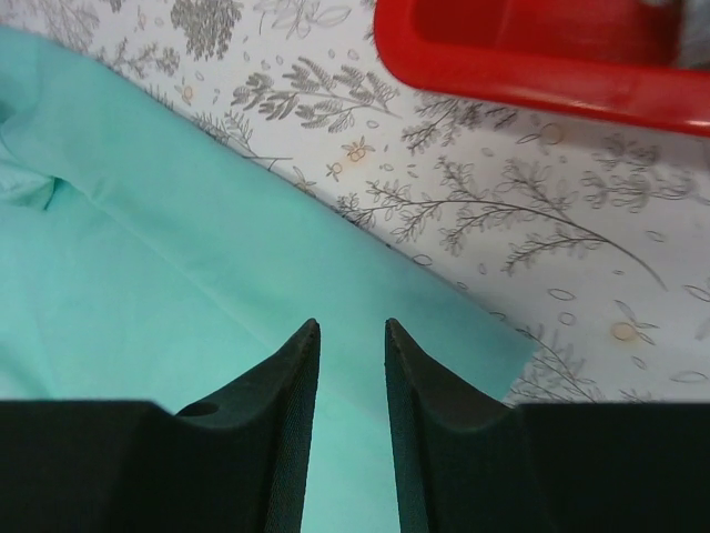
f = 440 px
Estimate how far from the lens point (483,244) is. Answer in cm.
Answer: 20.7 centimetres
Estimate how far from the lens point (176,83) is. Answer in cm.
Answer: 28.5 centimetres
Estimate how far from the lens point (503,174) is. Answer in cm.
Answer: 19.8 centimetres
